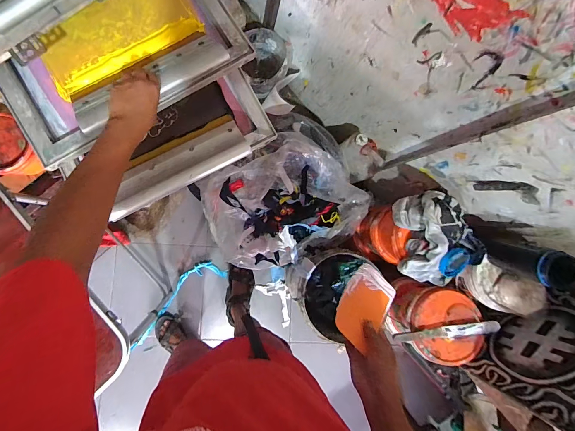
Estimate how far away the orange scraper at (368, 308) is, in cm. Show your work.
Endpoints: (380, 272), (346, 339)
Real size ~ 14.0 cm
Apparent size = sqrt((380 - 346)**2 + (339 - 272)**2) = 75 px
Focal length ~ 300 px
Depth = focal length * real size / apparent size = 300 * 14.0 / 75 = 56.0 cm
